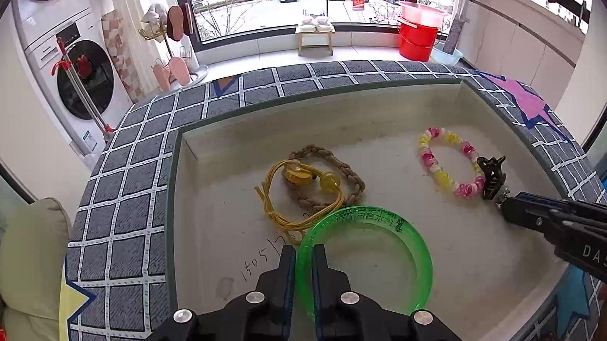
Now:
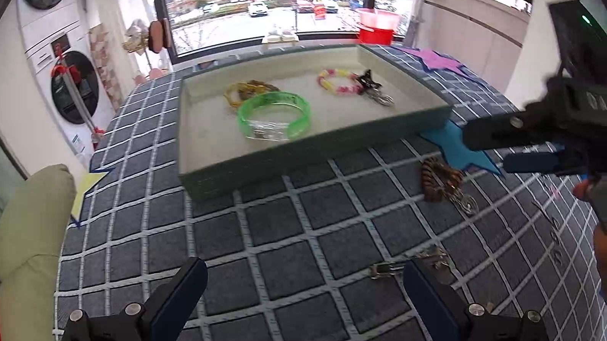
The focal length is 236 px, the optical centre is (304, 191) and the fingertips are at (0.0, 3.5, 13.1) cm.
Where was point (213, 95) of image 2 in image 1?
[239, 169]
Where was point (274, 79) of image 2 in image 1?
[345, 142]
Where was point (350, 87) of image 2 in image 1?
[473, 184]
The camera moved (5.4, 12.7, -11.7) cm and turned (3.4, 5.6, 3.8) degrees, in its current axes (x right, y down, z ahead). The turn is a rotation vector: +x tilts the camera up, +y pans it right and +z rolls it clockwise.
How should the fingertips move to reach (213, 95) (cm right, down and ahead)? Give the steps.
In image 1: (239, 169)
Lens distortion: too large to triangulate
Depth ≈ 28.3 cm
Right of the camera ≈ -12.3 cm
Down from the camera ≈ -12.9 cm
Offset = (right, down, depth) − fingertips = (-12.3, -12.9, 28.3) − (0.0, 3.5, 13.1) = (-12.3, -16.4, 15.2) cm
Is that point where the fingertips would close? no
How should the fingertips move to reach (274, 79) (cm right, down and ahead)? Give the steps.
In image 1: (345, 142)
Lens distortion: too large to triangulate
Depth ≈ 30.4 cm
Right of the camera ≈ -4.2 cm
Down from the camera ≈ -15.8 cm
Offset = (right, down, depth) − fingertips = (-4.2, -15.8, 30.4) − (0.0, 3.5, 13.1) = (-4.2, -19.3, 17.3) cm
Is that point where the fingertips would close? no
